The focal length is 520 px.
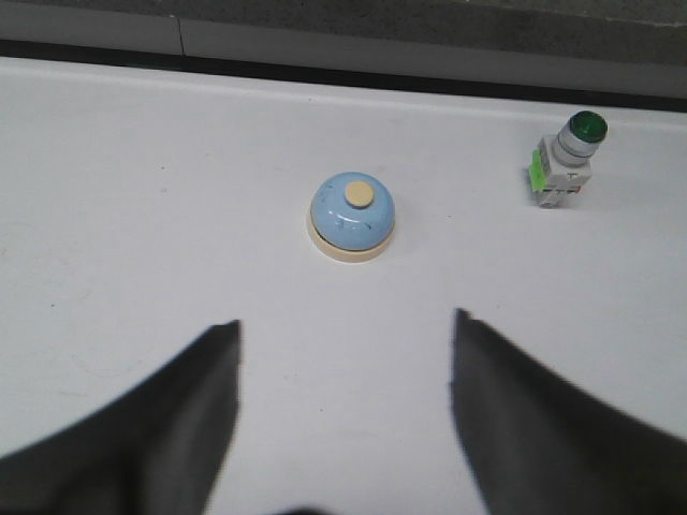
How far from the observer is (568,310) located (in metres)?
0.374

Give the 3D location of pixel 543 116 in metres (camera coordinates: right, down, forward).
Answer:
(0.175, -0.103, 0.464)

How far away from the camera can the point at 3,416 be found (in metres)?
0.295

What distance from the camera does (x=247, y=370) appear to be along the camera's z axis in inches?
12.83

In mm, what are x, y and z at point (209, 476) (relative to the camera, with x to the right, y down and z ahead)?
(-24, 44, 96)

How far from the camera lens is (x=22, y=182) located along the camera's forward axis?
1.199 ft

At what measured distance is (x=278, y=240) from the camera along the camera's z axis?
373 mm

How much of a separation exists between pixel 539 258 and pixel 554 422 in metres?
0.331

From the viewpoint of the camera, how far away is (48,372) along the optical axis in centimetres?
30.9

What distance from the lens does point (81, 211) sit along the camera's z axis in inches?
14.21

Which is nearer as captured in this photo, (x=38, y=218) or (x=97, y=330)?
(x=97, y=330)

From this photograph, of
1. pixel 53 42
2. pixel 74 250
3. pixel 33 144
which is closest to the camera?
pixel 74 250

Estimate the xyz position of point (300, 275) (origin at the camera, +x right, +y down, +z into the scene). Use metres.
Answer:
(-0.031, 0.029, 0.362)

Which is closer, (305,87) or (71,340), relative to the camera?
(71,340)

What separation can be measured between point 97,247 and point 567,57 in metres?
0.376

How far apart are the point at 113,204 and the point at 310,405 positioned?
193mm

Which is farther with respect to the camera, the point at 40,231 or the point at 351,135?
the point at 351,135

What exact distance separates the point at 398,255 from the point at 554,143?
0.137 metres

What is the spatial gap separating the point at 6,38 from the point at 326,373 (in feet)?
1.178

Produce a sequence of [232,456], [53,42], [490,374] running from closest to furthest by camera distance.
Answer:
[490,374], [232,456], [53,42]

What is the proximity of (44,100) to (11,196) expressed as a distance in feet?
0.285

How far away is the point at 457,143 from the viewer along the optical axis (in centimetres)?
43.8

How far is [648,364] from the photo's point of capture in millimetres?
360
